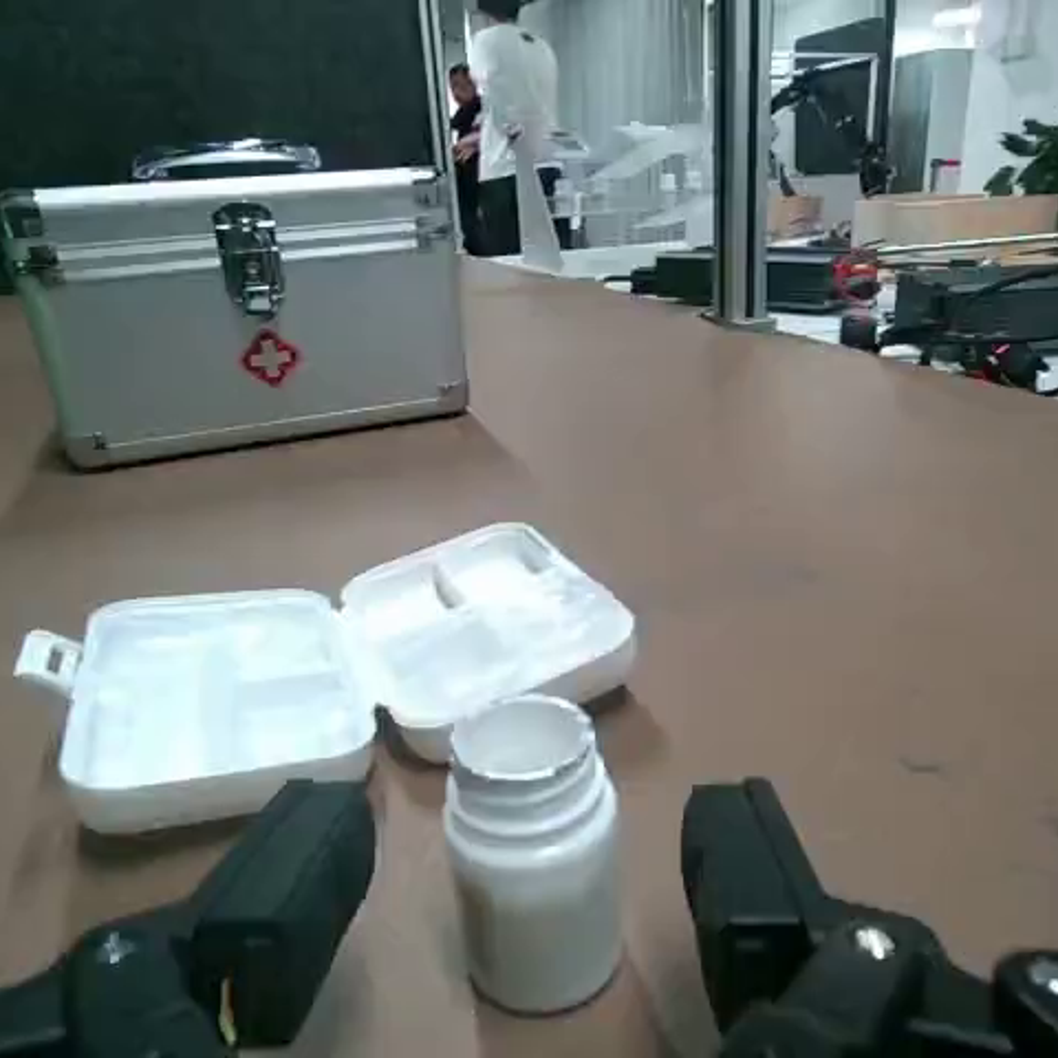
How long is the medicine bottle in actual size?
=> 60 mm
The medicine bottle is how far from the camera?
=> 149 mm
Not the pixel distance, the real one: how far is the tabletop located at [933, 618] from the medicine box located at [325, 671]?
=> 205 mm
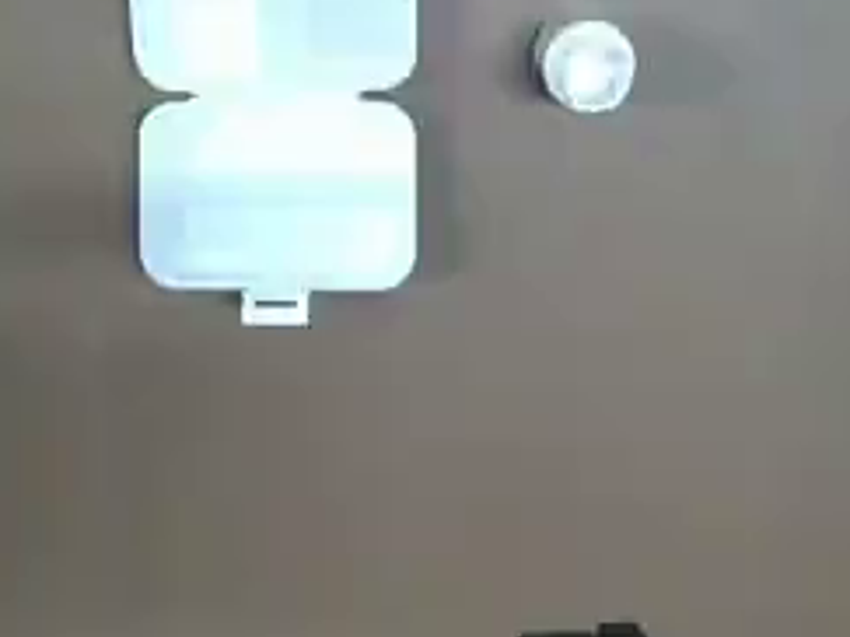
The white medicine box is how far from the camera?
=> 533 mm
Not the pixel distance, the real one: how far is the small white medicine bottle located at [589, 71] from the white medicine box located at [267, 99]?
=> 126 mm
